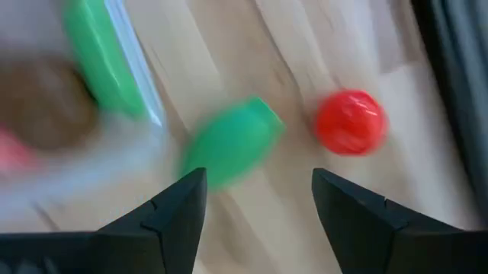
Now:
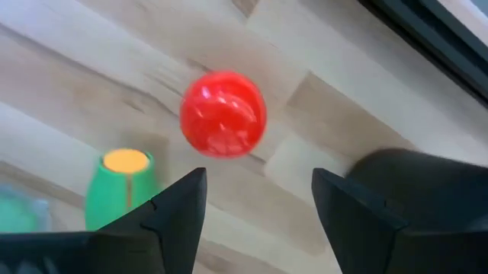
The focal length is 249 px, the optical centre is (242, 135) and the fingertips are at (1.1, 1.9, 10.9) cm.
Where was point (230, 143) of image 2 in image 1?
[355, 143]
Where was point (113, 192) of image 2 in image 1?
[258, 124]
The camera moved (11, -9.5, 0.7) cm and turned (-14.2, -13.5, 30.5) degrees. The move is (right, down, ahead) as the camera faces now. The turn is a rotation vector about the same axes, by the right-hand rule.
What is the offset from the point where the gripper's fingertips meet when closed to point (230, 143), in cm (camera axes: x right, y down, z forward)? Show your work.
In image 1: (355, 143)
Lens distortion: small
Corrected for the turn = (355, 143) rotated by (14.2, 13.5, -30.5) degrees = (410, -10)
Disparity in x = 410 - 230 = 180 px
Pixels from centre = 410 - 242 = 168 px
Depth = (focal length * move right - pixels from centre * move ahead) / disparity = (249 * 11 - 168 * 0.7) / 180 = (2739 - 117.6) / 180 = 2621.4 / 180 = 14.6 cm
Right of the camera = (x - centre x) * depth / focal length = (230 - 242) * 14.6 / 249 = -0.7 cm
Down from the camera = (y - centre y) * depth / focal length = (143 - 135) * 14.6 / 249 = 0.5 cm
From the fingertips = (right, down, depth) - fingertips = (-0.7, 0.5, 14.6) - (1.1, 1.9, 10.9) = (-1.8, -1.4, 3.7) cm
Between the fingers? no
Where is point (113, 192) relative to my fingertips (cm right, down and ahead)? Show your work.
In image 1: (258, 124)
Lens distortion: small
Corrected for the turn = (258, 124) rotated by (14.2, 13.5, -30.5) degrees = (293, 38)
Disparity in x = 293 - 113 = 180 px
Pixels from centre = 293 - 242 = 51 px
Depth = (focal length * move right - pixels from centre * move ahead) / disparity = (249 * 11 - 51 * 0.7) / 180 = (2739 - 35.7) / 180 = 2703.3 / 180 = 15.0 cm
Right of the camera = (x - centre x) * depth / focal length = (113 - 242) * 15.0 / 249 = -7.8 cm
Down from the camera = (y - centre y) * depth / focal length = (192 - 135) * 15.0 / 249 = 3.4 cm
From the fingertips = (right, down, depth) - fingertips = (-7.8, 3.4, 15.0) - (1.1, 1.9, 10.9) = (-8.9, 1.5, 4.1) cm
Between the fingers? no
